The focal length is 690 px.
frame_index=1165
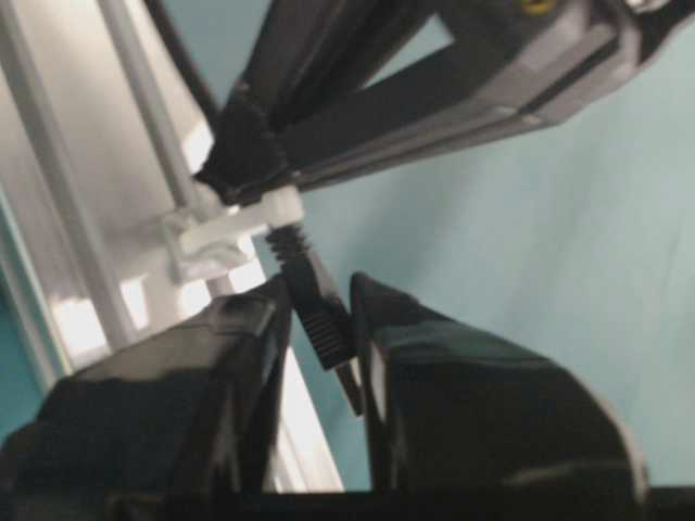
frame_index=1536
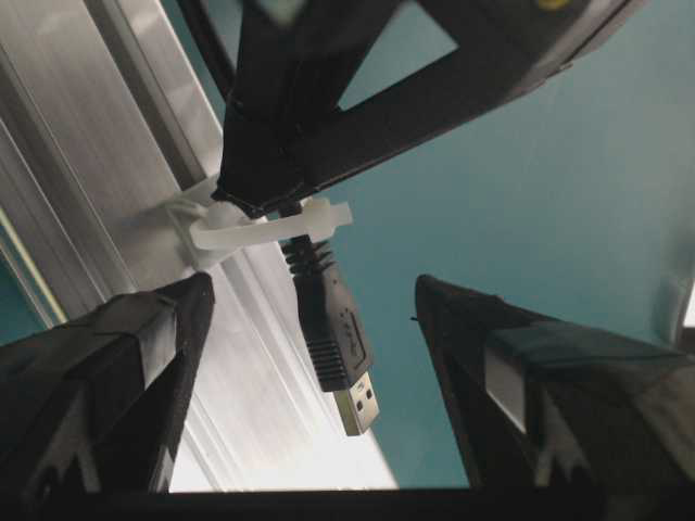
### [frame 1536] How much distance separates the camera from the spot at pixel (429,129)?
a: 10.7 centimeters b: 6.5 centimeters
a

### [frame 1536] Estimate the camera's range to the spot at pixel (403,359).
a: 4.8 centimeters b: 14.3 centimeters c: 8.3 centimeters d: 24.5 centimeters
d

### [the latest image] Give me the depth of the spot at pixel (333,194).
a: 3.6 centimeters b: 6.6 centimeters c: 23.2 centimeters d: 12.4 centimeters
c

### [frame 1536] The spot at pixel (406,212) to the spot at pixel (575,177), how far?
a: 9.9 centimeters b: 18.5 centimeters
a

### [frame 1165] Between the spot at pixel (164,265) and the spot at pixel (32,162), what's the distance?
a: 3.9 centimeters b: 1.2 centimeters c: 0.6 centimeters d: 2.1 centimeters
a

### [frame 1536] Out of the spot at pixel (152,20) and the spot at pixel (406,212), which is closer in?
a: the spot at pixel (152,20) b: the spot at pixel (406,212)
a

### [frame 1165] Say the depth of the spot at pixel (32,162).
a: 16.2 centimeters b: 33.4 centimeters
a

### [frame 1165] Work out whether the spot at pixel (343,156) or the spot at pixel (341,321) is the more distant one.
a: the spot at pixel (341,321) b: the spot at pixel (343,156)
a

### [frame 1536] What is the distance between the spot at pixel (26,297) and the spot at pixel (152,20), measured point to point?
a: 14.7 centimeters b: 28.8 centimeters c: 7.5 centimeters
c

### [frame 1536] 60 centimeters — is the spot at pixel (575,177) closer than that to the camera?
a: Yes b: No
a

